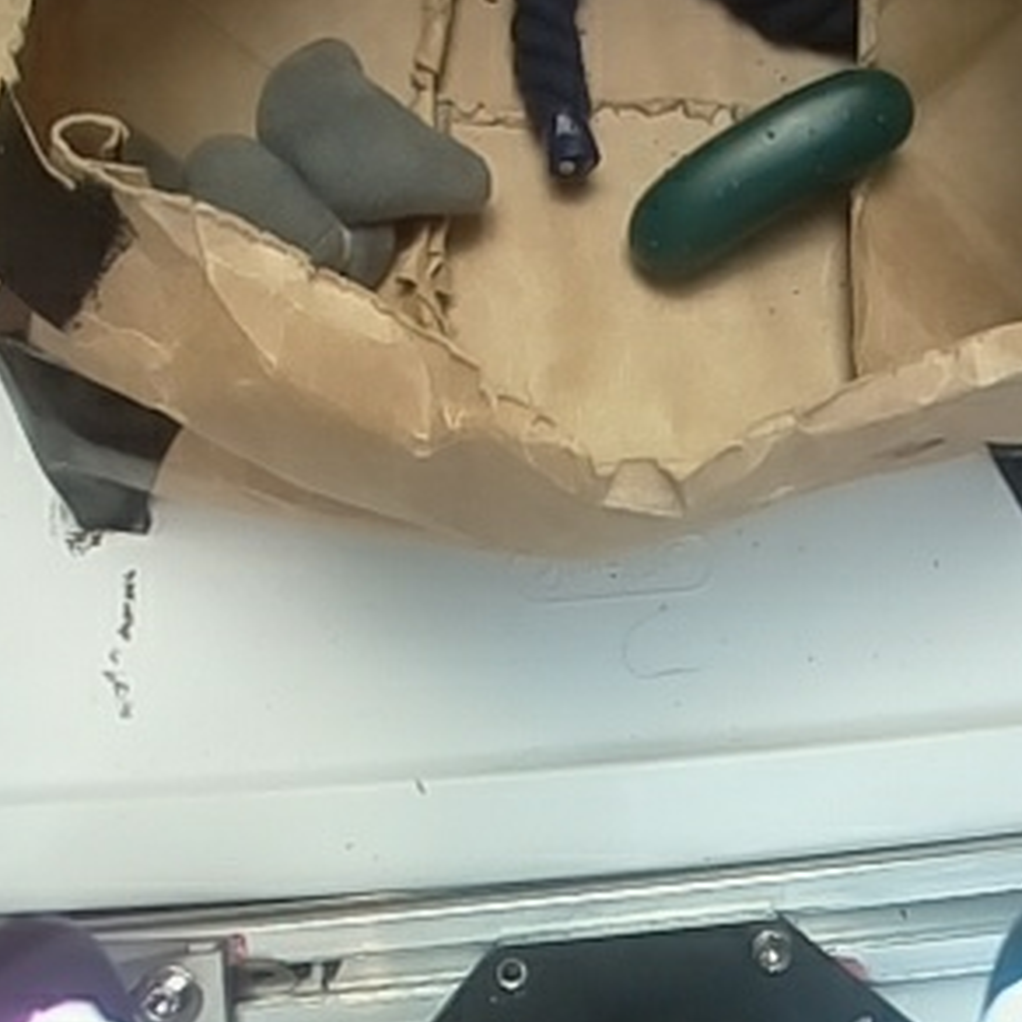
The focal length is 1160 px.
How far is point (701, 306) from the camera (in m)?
0.287
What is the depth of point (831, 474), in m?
0.166
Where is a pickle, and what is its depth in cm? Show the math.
Position in the image: (775, 169)
Opposite edges: (627, 257), (904, 87)
Size in pixels = √((904 − 627)² + (257 − 87)²) = 325 px
Actual size ≈ 7.4 cm
Depth = focal length × actual size ÷ size in pixels = 1160 × 7.4 ÷ 325 = 26.4 cm
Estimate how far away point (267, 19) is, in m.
0.288
